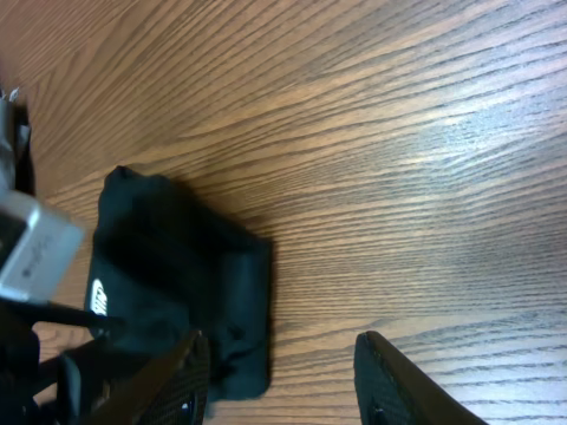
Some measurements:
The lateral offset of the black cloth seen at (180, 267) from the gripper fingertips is 7.6 centimeters to the left.
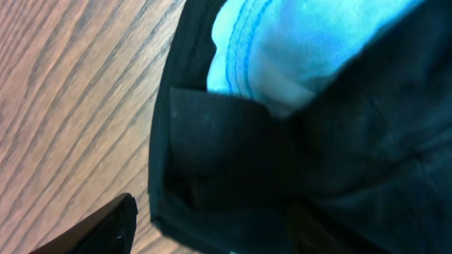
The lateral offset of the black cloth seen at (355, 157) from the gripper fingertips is 5.8 centimeters to the right.
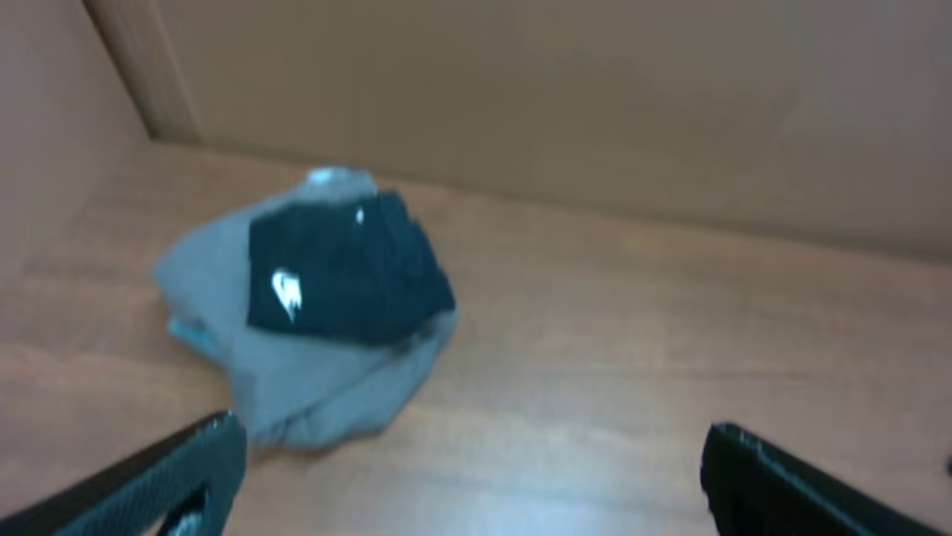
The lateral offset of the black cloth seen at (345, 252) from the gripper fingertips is 13.6 centimeters to the left.
